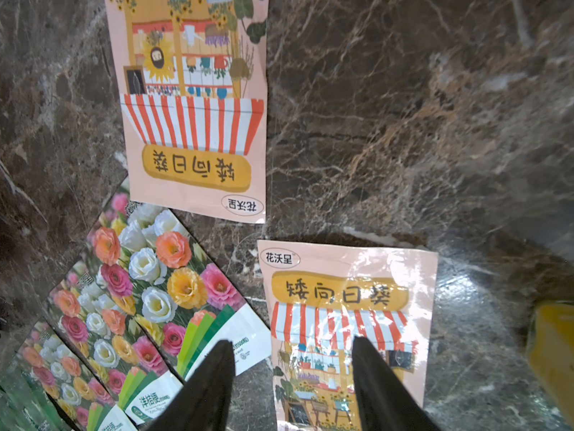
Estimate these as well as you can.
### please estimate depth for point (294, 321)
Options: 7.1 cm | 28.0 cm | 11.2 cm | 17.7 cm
17.7 cm

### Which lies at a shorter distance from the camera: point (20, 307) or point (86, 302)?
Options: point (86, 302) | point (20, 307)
point (86, 302)

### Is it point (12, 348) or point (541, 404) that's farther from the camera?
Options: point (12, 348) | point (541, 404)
point (12, 348)

